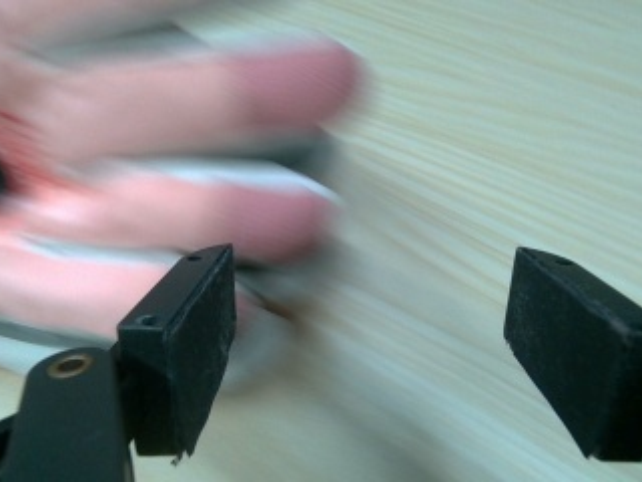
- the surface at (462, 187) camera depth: 19cm
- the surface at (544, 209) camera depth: 19cm
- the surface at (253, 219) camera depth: 12cm
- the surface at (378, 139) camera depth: 22cm
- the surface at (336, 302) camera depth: 16cm
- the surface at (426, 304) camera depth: 16cm
